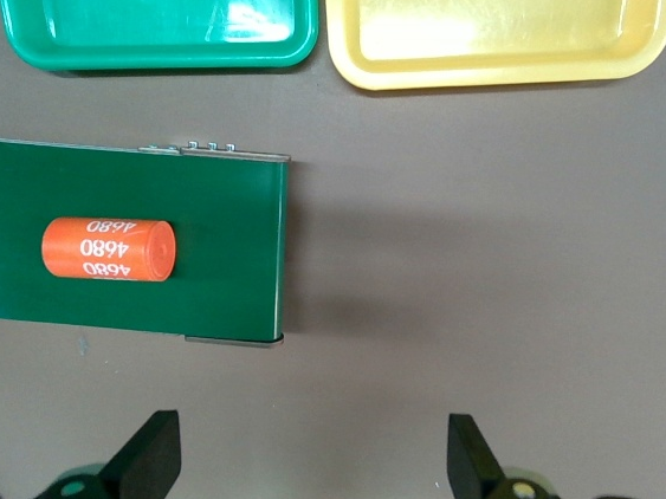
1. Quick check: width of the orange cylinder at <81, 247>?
about 4.4 cm
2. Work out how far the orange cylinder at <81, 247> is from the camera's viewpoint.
about 33.4 cm
